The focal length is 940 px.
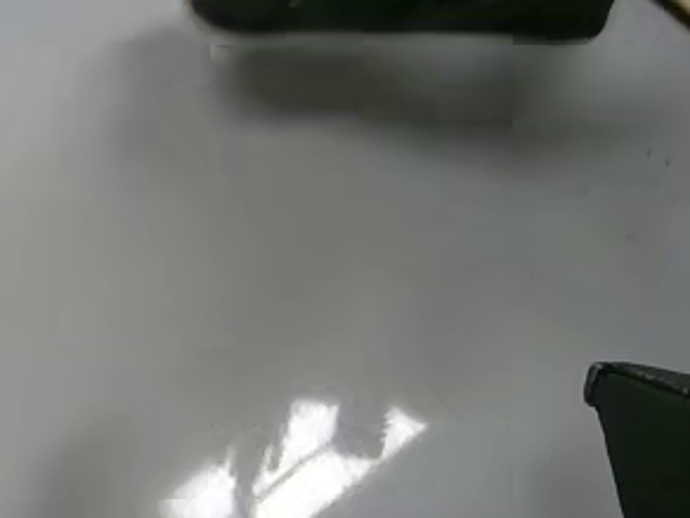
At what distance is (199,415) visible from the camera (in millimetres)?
139

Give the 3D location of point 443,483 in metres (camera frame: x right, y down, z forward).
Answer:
(0.014, 0.033, 0.137)

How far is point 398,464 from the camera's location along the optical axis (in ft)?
0.455

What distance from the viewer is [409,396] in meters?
0.147

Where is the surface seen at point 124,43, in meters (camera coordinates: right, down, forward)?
(-0.043, -0.041, 0.178)

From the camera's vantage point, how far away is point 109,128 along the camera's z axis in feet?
0.549

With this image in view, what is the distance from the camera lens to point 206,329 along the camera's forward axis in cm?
14.9

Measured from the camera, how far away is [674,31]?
0.205m

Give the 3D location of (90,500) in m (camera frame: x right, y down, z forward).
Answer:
(-0.036, 0.034, 0.126)

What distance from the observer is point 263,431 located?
13.9cm

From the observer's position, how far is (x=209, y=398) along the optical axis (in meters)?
0.141

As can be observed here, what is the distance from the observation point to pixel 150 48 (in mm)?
179
